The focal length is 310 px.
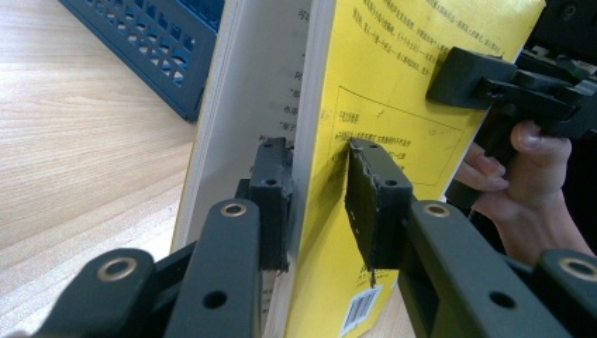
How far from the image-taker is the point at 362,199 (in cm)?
8.8

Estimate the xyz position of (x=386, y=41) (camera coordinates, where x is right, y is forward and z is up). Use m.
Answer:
(0.028, 0.098, 0.041)

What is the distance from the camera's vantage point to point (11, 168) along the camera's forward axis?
0.181 metres

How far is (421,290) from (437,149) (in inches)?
4.52

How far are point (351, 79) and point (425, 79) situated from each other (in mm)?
53

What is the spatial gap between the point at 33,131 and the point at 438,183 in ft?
0.879

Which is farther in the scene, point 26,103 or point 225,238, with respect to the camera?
point 26,103

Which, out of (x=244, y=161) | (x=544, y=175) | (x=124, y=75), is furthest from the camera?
(x=124, y=75)

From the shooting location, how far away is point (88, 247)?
171mm

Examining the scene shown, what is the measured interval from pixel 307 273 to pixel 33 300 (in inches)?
5.35

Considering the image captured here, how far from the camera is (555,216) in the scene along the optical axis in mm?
228

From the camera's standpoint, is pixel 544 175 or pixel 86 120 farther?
pixel 86 120

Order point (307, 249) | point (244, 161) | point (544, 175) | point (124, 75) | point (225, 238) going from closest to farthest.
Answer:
point (225, 238) < point (307, 249) < point (244, 161) < point (544, 175) < point (124, 75)

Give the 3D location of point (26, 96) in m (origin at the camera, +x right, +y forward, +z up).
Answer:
(-0.200, 0.223, 0.053)

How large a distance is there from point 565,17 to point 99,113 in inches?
12.70

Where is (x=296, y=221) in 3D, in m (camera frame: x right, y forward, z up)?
(-0.001, 0.093, -0.016)

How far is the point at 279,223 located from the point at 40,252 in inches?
6.00

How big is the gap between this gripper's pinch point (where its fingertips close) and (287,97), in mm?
26

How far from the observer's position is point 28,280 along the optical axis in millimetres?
147

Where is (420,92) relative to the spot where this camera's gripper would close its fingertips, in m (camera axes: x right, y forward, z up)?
(0.047, 0.022, 0.028)

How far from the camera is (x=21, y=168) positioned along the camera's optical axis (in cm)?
18.4

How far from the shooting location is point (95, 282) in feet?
0.173

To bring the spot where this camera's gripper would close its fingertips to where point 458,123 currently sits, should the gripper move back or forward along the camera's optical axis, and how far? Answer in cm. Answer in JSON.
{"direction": "forward", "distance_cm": 6.1}

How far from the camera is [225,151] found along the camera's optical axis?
0.114 m

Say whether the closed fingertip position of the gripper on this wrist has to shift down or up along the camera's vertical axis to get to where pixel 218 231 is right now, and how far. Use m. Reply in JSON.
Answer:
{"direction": "down", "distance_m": 0.018}

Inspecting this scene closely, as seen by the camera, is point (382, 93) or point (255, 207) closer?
point (255, 207)

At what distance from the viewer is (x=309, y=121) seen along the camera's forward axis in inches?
3.44
